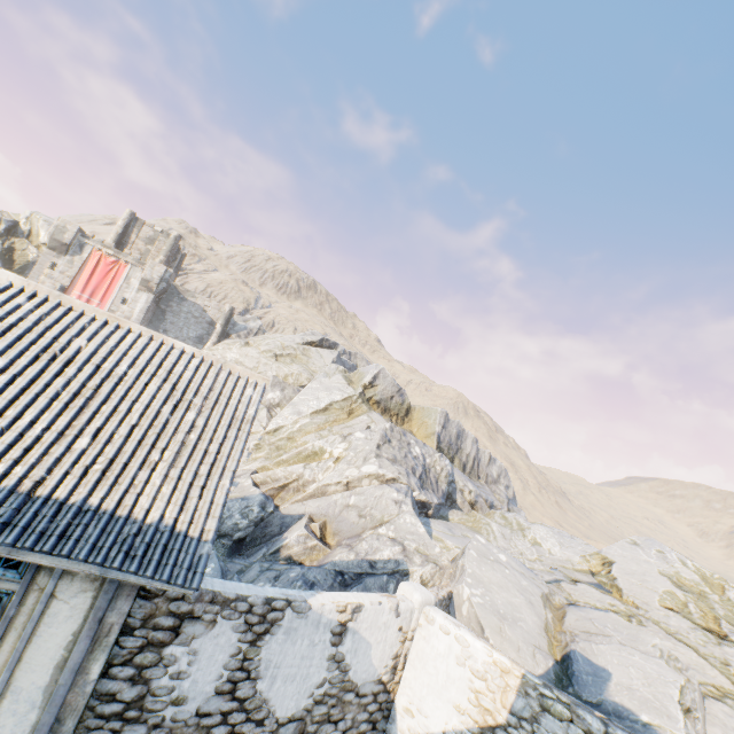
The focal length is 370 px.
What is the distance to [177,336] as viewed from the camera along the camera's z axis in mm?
37906

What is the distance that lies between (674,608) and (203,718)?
47.6 ft

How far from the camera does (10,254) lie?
32719 mm

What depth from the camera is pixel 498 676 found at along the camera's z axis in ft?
23.9

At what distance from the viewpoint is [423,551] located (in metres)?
12.9

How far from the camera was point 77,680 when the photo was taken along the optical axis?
4.66 metres

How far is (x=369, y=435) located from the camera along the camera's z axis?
67.6 feet

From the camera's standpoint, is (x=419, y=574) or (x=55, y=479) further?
(x=419, y=574)

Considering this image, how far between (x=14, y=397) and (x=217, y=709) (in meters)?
5.68

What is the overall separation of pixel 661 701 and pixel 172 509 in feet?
31.9

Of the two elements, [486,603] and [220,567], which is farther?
[220,567]

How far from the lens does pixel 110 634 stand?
4809 millimetres

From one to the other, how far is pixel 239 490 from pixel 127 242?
112ft

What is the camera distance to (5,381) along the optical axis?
517 cm

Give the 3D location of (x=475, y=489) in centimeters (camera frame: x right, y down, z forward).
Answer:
(753, 848, 2548)

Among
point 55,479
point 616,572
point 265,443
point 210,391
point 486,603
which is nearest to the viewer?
point 55,479

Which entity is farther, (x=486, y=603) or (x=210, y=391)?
(x=486, y=603)

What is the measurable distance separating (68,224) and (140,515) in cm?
3863

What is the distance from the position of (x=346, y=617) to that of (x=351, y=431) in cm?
1584

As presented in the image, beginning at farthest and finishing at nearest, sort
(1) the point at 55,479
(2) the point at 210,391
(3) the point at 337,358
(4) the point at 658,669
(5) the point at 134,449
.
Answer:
(3) the point at 337,358 → (4) the point at 658,669 → (2) the point at 210,391 → (5) the point at 134,449 → (1) the point at 55,479

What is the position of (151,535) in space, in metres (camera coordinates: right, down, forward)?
(-2.85, 2.22, 4.86)

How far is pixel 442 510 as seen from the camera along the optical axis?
2281 centimetres

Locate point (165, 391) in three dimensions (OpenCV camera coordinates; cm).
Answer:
(-345, 42, 630)
